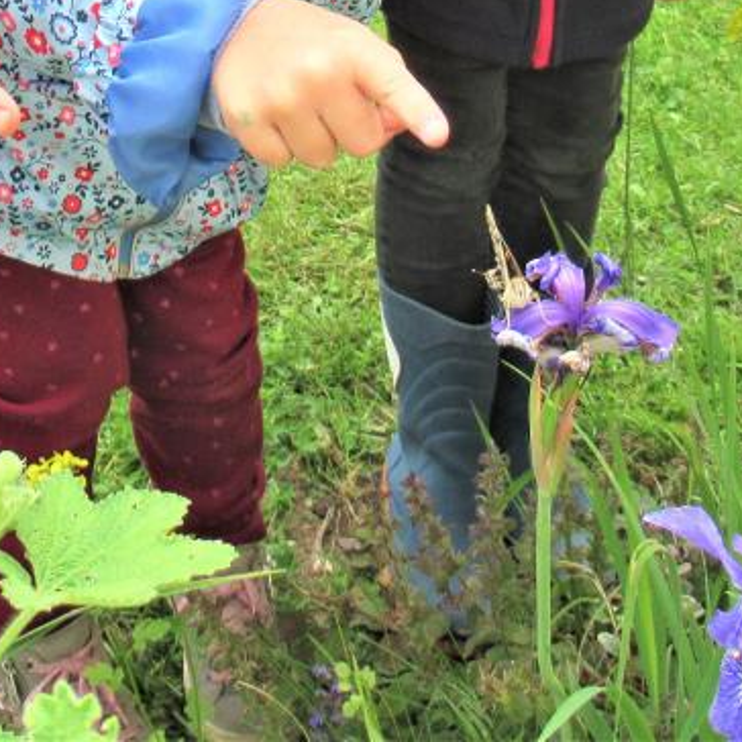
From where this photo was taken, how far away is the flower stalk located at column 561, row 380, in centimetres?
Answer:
128.9 cm.
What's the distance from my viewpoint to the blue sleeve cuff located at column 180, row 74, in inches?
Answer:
48.8 in.
